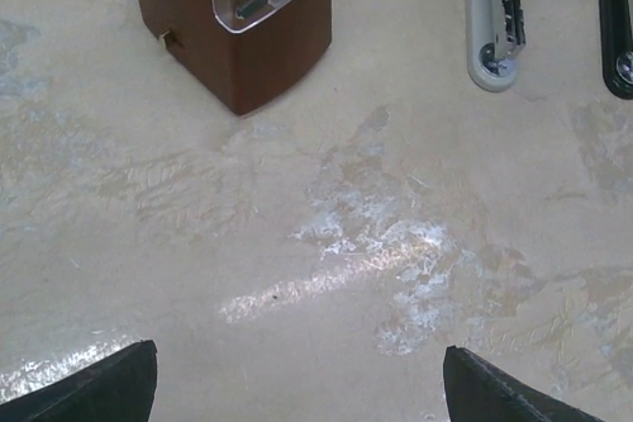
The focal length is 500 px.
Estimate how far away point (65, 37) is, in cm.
32.0
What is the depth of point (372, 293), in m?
0.32
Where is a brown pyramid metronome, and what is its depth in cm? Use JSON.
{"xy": [247, 29], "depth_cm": 26.6}
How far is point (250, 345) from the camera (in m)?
0.30
